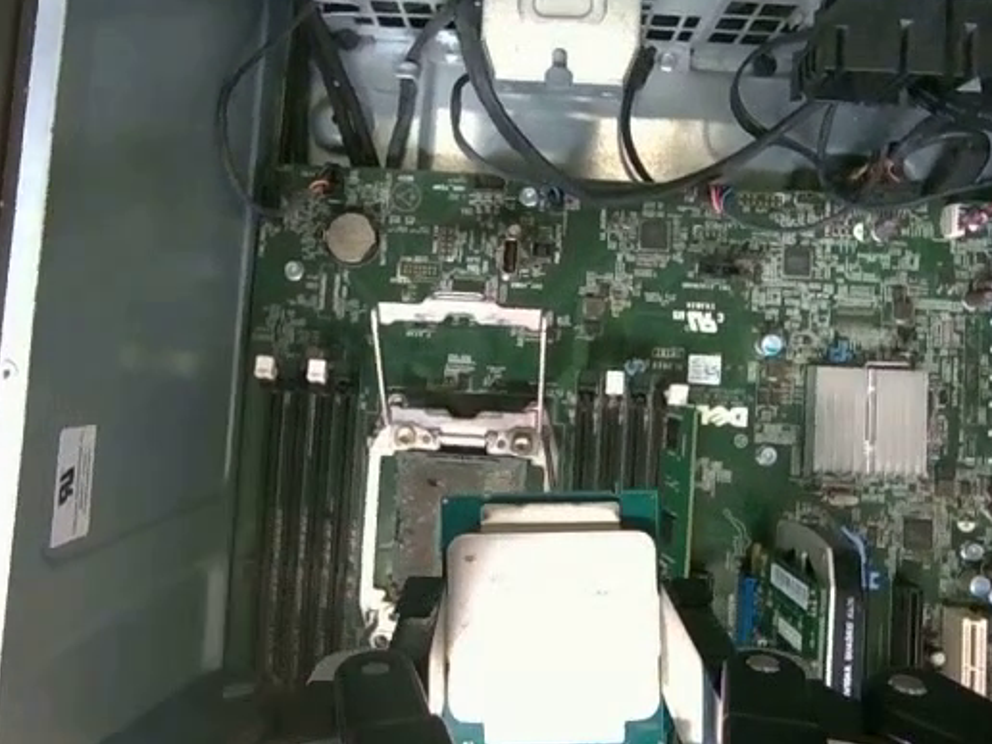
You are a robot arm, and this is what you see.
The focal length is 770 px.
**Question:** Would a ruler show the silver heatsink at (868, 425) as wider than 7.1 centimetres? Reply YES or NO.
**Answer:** NO.

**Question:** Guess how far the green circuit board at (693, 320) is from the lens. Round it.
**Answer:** 31 centimetres.

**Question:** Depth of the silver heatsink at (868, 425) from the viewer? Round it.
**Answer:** 29 centimetres.

